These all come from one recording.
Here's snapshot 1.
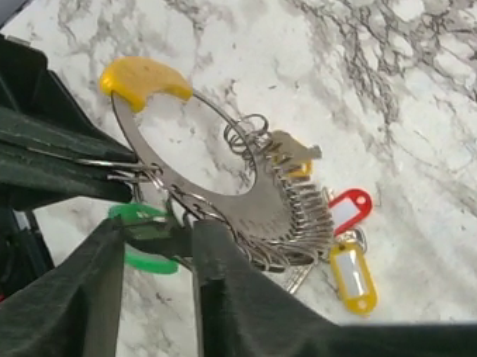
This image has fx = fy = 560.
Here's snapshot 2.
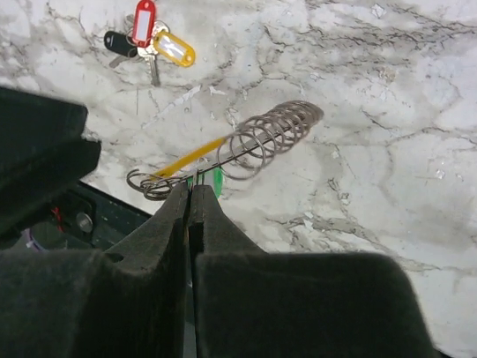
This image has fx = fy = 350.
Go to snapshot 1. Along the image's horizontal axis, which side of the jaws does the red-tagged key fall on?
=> Right
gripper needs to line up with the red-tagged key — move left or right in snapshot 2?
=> Left
